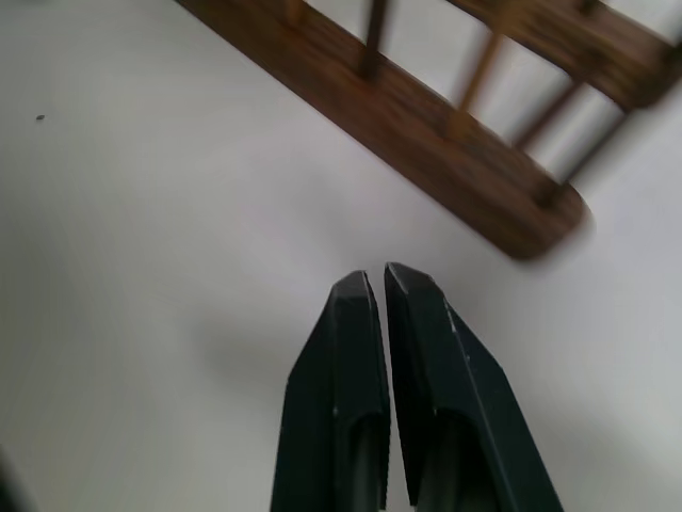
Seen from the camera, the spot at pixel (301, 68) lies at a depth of 17.2 centimeters.
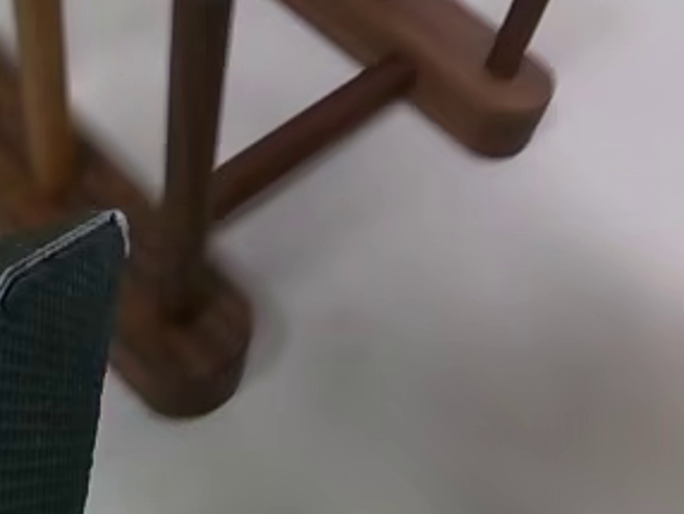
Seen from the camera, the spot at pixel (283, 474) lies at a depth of 18.3 centimeters.
